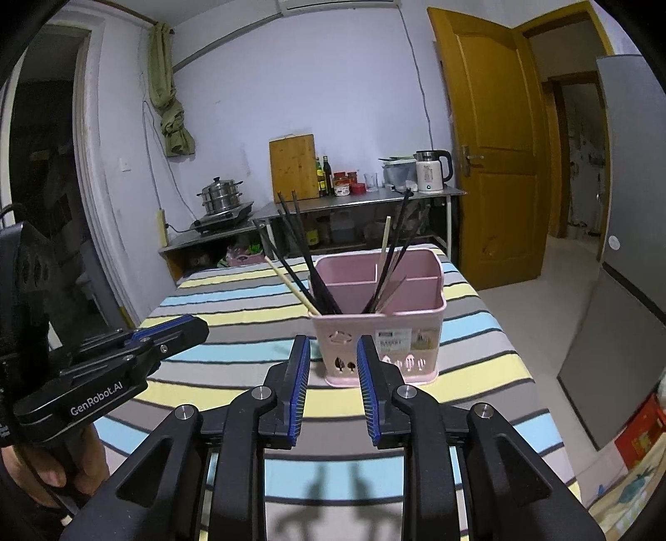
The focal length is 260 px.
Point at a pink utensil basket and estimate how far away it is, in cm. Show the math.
Position in the image: (406, 331)
Endpoints: (312, 321), (443, 314)
Span in the image = sqrt((443 - 312)^2 + (321 - 314)^2) = 131 px
Real span: about 13.7 cm
Distance = focal length * real span / span in the image = 260 * 13.7 / 131 = 27.2 cm
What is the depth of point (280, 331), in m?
0.43
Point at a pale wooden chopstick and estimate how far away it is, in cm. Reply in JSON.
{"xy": [287, 282], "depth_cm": 27.1}
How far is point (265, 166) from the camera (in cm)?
162.6
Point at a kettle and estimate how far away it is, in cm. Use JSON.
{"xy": [431, 179], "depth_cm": 121.0}
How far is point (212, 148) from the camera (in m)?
1.55
